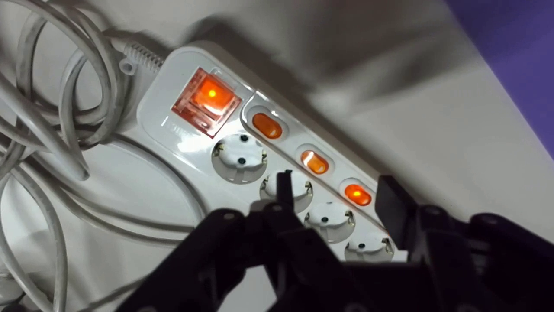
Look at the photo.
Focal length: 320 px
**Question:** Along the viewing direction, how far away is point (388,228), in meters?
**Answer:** The depth is 0.153 meters.

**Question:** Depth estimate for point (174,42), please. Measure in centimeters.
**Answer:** The depth is 22.7 centimeters.

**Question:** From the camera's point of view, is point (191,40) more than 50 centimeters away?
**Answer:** no

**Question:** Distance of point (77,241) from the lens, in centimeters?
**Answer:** 30.8 centimeters or so.

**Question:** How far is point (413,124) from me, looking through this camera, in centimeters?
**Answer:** Maybe 24.4 centimeters.

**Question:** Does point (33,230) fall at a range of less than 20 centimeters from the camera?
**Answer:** no

